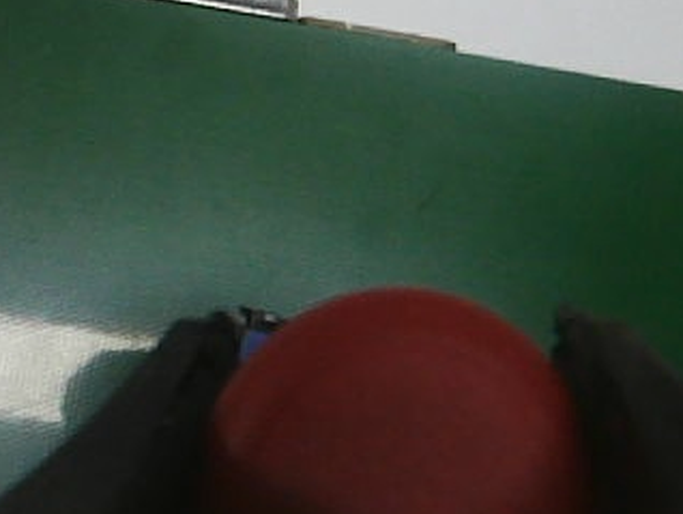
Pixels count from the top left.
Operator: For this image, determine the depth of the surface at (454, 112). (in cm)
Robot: 20.6
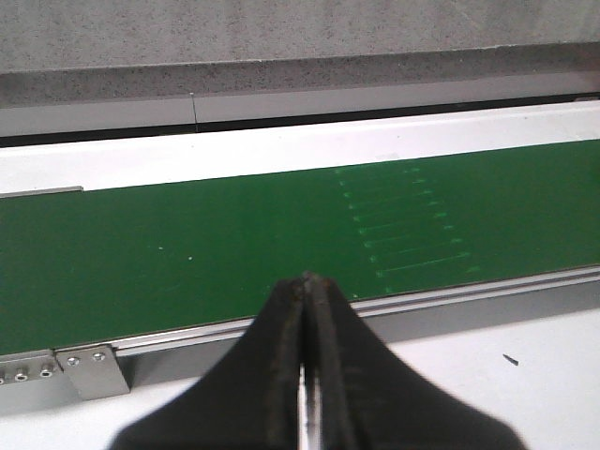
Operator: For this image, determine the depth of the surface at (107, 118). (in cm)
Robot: 54.9
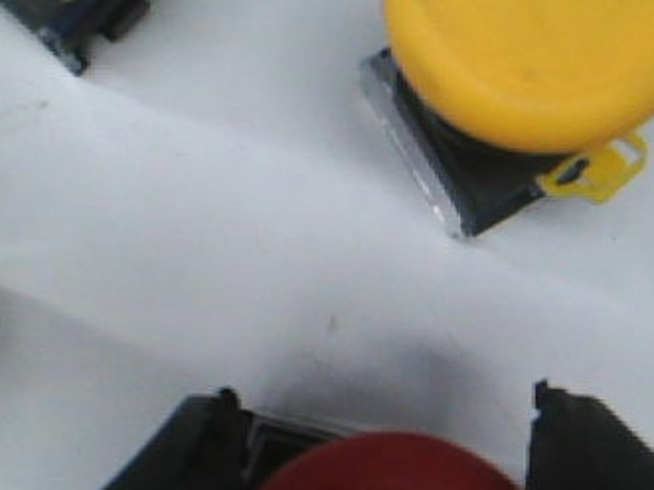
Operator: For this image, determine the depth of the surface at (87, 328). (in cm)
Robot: 17.9
